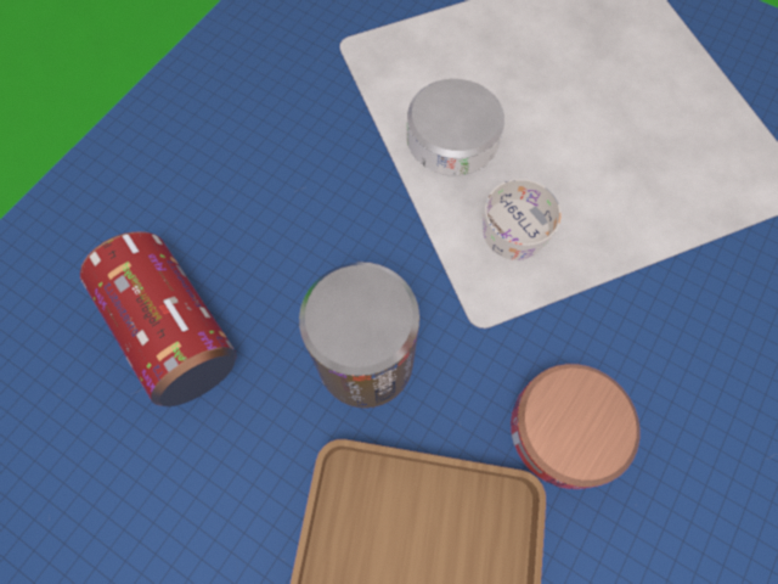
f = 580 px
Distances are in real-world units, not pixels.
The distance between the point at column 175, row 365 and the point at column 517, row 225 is 29 centimetres.
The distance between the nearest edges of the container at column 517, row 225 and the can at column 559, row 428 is 10 centimetres.
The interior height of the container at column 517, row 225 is 3 centimetres.
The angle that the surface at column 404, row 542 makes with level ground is 0°.
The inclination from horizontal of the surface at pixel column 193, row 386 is 90°.
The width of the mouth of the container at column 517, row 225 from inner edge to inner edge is 6 centimetres.
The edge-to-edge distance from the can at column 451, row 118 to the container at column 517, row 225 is 4 centimetres.
